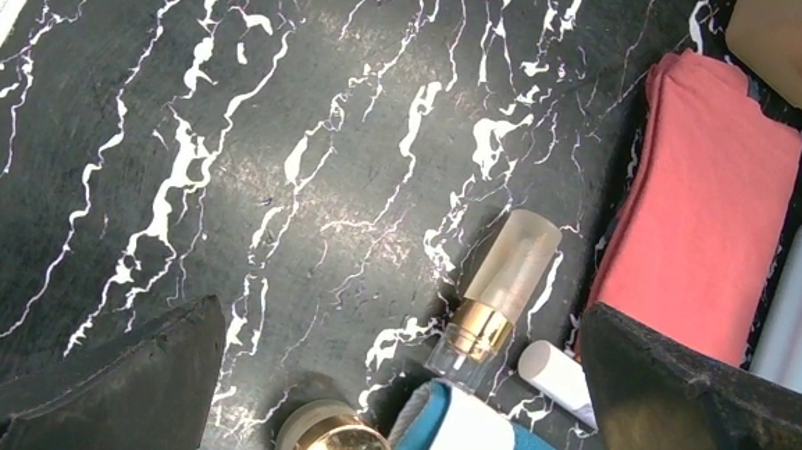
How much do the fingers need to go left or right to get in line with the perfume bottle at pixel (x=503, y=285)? 61 mm right
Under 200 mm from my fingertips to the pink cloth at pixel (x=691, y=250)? no
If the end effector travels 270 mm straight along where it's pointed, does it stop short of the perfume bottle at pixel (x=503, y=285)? no
